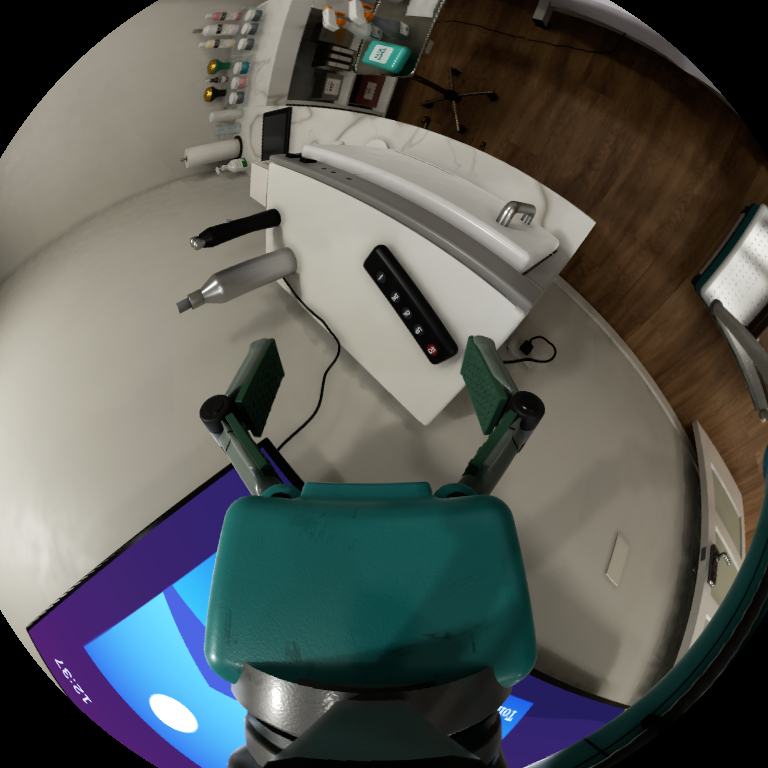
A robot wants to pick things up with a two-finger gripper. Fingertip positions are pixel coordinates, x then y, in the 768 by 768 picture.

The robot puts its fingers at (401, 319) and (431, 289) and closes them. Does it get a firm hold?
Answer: Yes

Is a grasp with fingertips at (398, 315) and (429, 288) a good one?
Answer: Yes

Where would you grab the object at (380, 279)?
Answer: [[396, 320], [427, 272]]

